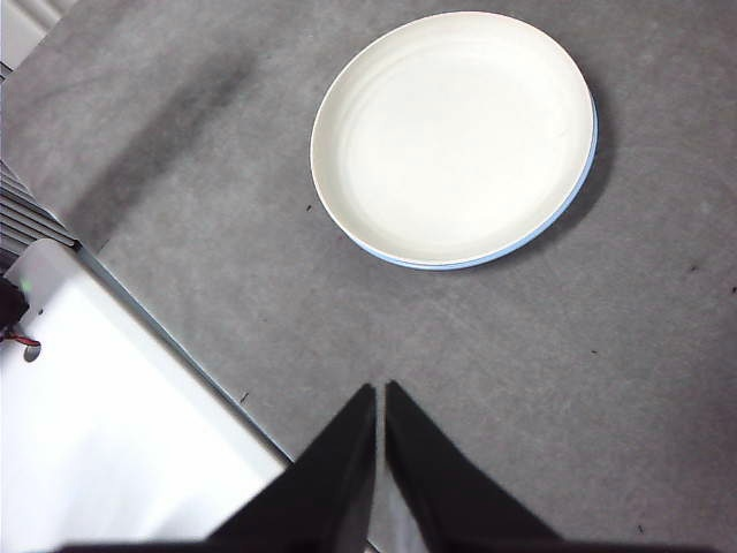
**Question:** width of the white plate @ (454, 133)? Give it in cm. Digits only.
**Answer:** 20.0

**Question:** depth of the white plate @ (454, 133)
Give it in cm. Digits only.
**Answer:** 40.2

